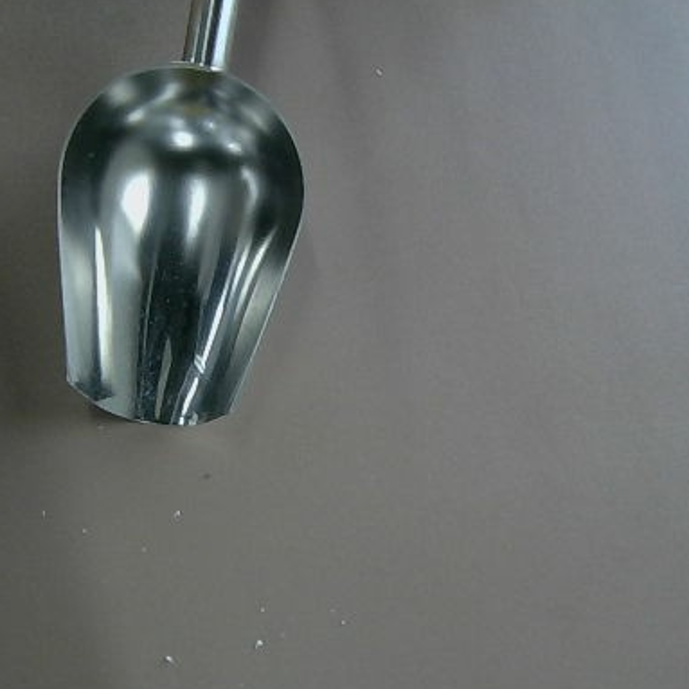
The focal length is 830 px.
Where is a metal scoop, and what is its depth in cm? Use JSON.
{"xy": [178, 258], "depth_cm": 34.6}
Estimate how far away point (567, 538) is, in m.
0.391
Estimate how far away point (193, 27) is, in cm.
32.9
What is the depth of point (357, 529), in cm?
37.7
